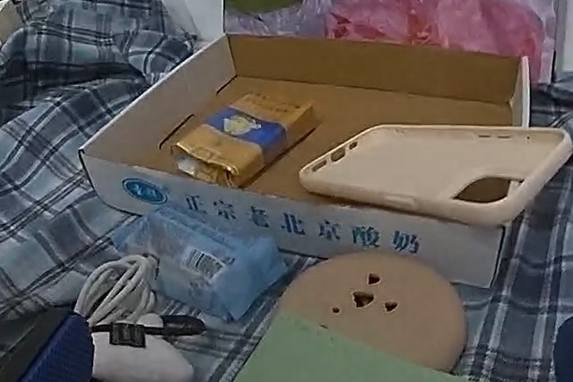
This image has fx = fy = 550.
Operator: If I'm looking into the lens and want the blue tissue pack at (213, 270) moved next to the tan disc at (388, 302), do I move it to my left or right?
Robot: Left.
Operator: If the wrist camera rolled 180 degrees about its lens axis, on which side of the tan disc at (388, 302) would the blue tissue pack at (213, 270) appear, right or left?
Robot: Right.
